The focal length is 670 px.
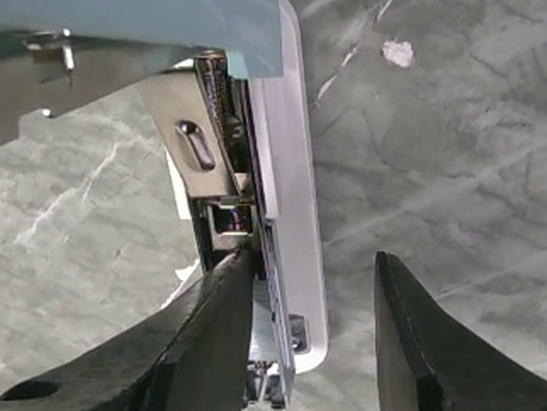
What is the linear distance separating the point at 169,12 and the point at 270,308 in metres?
0.095

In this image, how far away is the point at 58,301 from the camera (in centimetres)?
20.0

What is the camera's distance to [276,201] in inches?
5.55

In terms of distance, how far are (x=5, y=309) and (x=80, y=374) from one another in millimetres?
135

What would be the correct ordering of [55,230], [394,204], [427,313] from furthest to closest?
[55,230], [394,204], [427,313]

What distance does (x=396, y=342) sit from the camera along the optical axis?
97 millimetres

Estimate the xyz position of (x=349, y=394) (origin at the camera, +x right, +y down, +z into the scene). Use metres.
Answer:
(0.023, 0.056, 0.200)

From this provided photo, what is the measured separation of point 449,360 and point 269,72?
5.7 centimetres

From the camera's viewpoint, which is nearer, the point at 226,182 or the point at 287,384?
the point at 226,182

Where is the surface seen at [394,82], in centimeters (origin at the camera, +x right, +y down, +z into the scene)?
(2.7, -2.8, 14.8)

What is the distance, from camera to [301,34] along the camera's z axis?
14.7cm

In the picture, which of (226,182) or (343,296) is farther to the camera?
(343,296)

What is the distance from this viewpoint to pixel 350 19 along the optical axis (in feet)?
0.468

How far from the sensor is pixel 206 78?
0.359 ft

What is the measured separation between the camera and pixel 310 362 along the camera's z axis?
0.184 m

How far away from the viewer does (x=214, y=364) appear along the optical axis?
10.8 cm

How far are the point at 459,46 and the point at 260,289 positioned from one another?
0.228 ft

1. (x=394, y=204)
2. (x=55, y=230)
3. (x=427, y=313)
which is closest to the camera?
(x=427, y=313)

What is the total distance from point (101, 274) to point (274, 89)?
0.270 ft

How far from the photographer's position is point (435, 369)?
81 mm

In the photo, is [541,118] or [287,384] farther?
[287,384]

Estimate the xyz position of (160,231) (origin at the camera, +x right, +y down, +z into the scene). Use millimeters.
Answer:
(-30, 7, 181)

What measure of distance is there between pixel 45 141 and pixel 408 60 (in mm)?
92
